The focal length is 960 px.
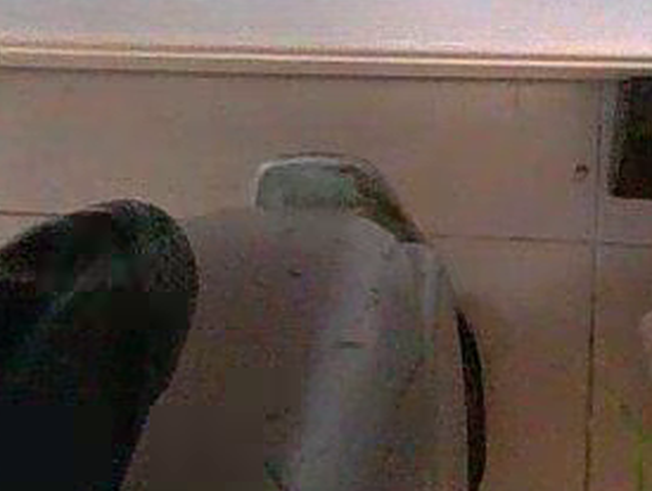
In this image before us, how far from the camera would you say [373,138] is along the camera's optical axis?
1.667 ft

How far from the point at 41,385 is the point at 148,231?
2.7 centimetres

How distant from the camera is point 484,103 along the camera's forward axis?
19.33 inches

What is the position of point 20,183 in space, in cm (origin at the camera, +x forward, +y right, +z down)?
(55.9, -16.8, -3.6)

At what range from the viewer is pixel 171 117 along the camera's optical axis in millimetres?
520

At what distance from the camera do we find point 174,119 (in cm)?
52.0

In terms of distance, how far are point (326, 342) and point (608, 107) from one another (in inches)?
14.43

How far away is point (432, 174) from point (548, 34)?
0.122 m

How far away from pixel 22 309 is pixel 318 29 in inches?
14.24

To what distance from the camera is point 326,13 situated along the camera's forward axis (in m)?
0.423

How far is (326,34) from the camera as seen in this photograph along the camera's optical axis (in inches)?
16.73

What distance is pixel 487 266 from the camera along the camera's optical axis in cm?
52.4

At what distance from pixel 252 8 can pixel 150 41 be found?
49mm

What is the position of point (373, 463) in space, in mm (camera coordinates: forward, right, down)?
(131, 7, 28)

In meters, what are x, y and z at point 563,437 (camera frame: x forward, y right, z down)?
(0.538, 0.133, 0.106)

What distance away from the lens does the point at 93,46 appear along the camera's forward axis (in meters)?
0.448

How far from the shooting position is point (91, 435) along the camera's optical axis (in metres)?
0.083
